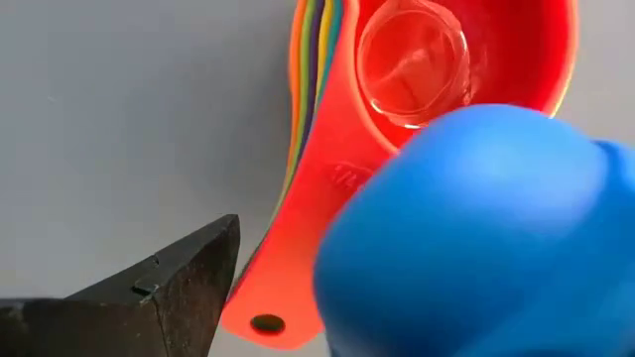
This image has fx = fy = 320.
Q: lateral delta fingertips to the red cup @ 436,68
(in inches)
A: right by 1.4 in
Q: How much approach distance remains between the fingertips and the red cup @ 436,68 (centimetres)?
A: approx. 3.4 cm
